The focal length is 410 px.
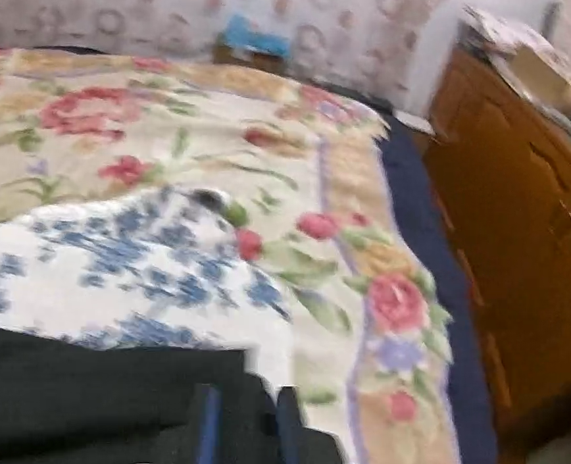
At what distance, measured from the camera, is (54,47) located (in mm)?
1141

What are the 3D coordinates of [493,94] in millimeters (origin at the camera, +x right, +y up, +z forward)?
(831, 569, 1401)

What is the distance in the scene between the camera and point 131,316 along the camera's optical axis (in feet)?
0.667

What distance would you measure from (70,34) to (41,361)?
6.803 ft

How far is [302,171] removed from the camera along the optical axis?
872 millimetres

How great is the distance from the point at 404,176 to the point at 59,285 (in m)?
0.921

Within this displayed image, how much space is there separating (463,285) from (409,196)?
0.888 ft

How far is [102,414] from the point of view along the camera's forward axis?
0.133 metres

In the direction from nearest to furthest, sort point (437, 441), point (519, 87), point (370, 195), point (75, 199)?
point (437, 441), point (75, 199), point (370, 195), point (519, 87)

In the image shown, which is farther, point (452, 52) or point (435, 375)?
point (452, 52)

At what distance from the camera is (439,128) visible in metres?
1.842

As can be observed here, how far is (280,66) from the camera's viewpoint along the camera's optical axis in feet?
5.312

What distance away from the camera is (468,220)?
1473 mm

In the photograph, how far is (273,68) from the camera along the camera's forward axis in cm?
161.0

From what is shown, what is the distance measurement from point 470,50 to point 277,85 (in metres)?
1.072

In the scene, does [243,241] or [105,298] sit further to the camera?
[243,241]

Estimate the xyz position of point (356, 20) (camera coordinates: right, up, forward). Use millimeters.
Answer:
(343, 978, 1662)

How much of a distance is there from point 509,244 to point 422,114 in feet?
3.349

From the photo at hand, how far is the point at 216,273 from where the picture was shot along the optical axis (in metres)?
0.237

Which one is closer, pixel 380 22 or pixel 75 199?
pixel 75 199

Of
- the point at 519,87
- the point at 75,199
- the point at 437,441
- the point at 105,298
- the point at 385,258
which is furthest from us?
the point at 519,87

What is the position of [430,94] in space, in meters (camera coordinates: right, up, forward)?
(0.750, 0.722, 1.917)

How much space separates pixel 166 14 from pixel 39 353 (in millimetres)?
1898
